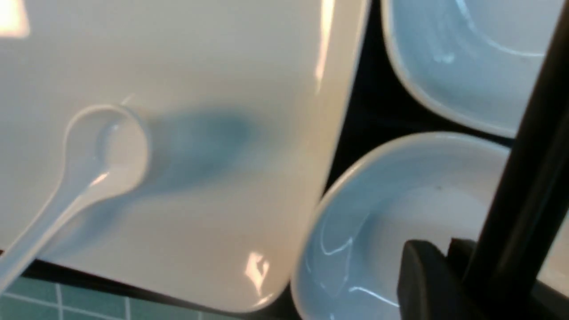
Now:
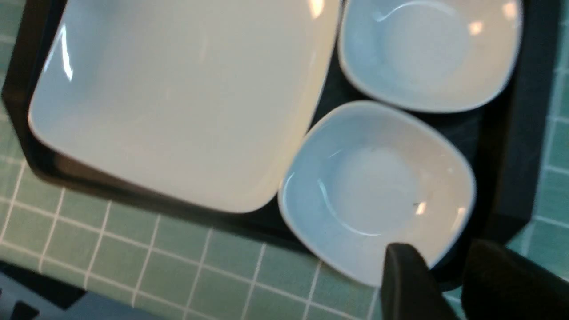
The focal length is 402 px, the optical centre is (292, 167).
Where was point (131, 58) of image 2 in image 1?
[5, 50]
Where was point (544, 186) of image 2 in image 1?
out of view
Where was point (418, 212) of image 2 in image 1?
hidden
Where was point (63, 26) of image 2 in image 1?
out of view
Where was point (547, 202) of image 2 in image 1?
out of view
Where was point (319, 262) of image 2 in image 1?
out of view
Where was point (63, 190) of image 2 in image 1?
out of view
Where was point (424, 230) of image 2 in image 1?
hidden
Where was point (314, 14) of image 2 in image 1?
out of view
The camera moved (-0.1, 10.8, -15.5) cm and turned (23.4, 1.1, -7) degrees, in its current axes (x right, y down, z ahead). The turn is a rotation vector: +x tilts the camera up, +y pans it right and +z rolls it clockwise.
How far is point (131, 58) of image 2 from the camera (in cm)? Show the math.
In image 1: (5, 50)
Lens distortion: small
Without the rotation = (5, 50) rotated by (-23.4, -1.1, 7) degrees = (14, 184)
Shift in y = 184 - 58 = 126 px
Pixels from centre = 184 - 167 = 17 px
Depth = (focal length * move down - pixels from centre * move ahead) / shift = (402 * 10.8 - 17 * (-15.5)) / 126 = (4341.6 - (-263.5)) / 126 = 4605.1 / 126 = 36.5 cm
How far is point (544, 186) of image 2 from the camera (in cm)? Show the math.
In image 1: out of view, so can't triangulate
Estimated depth: about 31.4 cm
